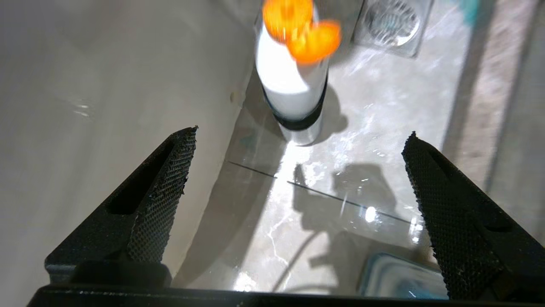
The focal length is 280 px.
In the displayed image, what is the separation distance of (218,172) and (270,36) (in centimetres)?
29.9

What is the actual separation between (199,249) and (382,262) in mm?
274

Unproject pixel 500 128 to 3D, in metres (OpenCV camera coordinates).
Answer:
(0.297, -0.033, 0.353)

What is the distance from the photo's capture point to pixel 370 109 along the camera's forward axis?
1.407 ft

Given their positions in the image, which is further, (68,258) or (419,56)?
(419,56)

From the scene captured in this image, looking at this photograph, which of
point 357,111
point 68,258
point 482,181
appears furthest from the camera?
point 357,111

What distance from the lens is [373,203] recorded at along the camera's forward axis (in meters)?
0.41

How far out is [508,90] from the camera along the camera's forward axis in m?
0.36

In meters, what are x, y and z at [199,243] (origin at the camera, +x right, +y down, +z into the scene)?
(-0.120, 0.143, 0.438)

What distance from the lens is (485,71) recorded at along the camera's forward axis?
0.36 metres

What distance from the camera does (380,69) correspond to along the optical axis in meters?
0.43

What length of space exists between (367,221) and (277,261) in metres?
0.15

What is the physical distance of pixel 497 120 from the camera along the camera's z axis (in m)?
0.35

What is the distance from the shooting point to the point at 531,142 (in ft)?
1.20

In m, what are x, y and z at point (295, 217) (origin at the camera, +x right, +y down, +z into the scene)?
(0.033, 0.098, 0.423)

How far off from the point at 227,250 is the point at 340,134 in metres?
0.25

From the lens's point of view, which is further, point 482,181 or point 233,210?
point 233,210

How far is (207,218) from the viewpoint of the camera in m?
0.44

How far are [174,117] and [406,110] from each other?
33.7 centimetres

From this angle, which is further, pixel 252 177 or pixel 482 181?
pixel 252 177

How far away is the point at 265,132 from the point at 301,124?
17.1 centimetres

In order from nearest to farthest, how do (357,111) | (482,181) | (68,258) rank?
(68,258) < (482,181) < (357,111)

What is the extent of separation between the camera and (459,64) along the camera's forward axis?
0.42 m
